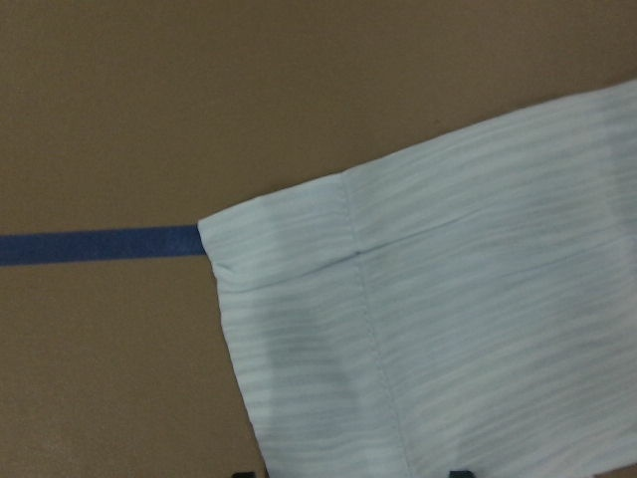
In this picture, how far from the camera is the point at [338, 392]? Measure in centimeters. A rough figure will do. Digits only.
15

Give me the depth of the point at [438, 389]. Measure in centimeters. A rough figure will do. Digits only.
15

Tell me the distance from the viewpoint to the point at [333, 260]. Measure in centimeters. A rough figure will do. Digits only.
15

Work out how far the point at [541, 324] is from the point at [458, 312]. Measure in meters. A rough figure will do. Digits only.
0.03

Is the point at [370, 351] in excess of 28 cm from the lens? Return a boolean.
false

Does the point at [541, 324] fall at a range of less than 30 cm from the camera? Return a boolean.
true

